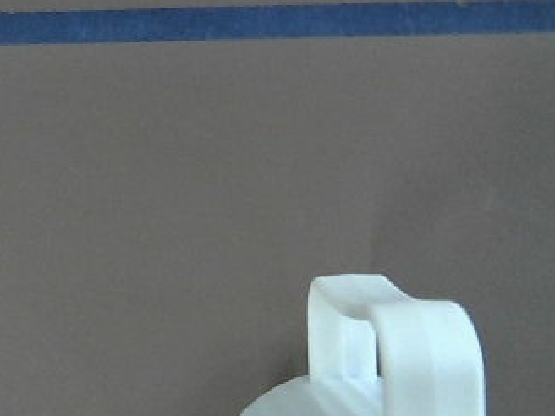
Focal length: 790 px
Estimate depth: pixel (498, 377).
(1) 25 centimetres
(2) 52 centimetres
(1) 25 centimetres

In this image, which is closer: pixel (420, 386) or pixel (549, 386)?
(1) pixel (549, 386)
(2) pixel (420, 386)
(2) pixel (420, 386)

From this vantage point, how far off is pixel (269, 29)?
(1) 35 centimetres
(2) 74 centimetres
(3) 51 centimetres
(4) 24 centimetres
(4) 24 centimetres

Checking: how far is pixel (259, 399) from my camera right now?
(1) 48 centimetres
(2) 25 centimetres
(2) 25 centimetres

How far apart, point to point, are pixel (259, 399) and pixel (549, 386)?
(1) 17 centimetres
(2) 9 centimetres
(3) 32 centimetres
(2) 9 centimetres

